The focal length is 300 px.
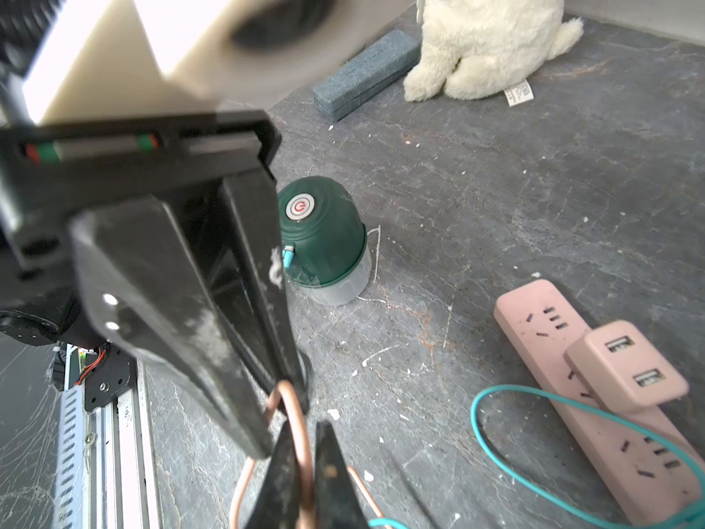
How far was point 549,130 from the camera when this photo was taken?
1.182ft

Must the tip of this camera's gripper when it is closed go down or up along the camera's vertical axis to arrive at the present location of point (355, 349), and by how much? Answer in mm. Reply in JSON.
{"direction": "down", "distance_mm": 28}

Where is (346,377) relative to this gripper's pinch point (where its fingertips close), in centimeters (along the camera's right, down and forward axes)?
(0.5, 5.0, 19.0)

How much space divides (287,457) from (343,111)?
46.9 cm

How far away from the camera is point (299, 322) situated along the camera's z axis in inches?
12.63

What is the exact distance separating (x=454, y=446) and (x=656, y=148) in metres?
0.32

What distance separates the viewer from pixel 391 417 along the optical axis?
0.26m

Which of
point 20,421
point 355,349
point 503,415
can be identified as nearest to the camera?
point 503,415

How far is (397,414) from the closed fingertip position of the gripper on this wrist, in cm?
18.9

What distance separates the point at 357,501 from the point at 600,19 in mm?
579

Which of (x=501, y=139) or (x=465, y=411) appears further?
(x=501, y=139)

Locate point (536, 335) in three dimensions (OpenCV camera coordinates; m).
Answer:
(0.135, 0.050, 0.243)

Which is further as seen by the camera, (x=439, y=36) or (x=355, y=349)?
(x=439, y=36)

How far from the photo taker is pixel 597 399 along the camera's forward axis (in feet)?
0.70

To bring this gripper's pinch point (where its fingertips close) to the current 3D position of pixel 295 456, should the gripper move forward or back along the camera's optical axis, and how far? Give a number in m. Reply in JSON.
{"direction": "back", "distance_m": 0.022}

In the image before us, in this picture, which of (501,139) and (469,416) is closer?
(469,416)

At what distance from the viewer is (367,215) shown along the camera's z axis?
36.6 cm

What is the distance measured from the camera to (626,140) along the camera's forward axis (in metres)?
0.33

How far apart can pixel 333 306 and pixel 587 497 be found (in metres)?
0.23

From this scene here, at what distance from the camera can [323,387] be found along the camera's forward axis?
285mm

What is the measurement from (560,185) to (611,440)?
21.5 cm

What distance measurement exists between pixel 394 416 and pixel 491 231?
19.4 centimetres

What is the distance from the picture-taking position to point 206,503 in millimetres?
259

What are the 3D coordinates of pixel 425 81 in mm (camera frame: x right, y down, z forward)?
(94, -228, 413)

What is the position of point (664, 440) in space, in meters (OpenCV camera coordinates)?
(0.170, 0.091, 0.190)

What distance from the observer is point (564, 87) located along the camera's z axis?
15.07 inches

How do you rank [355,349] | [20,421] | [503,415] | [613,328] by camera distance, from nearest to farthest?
1. [613,328]
2. [503,415]
3. [355,349]
4. [20,421]
